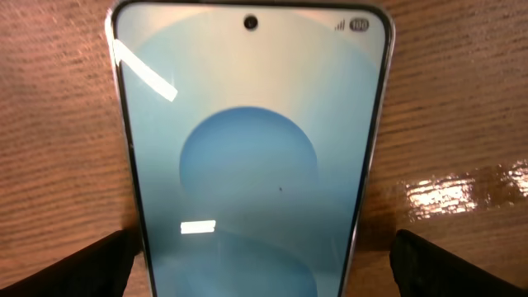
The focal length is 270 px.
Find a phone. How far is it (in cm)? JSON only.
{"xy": [250, 78], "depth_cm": 7.5}
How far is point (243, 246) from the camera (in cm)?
9.4
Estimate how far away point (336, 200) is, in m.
0.090
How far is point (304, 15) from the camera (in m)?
0.070
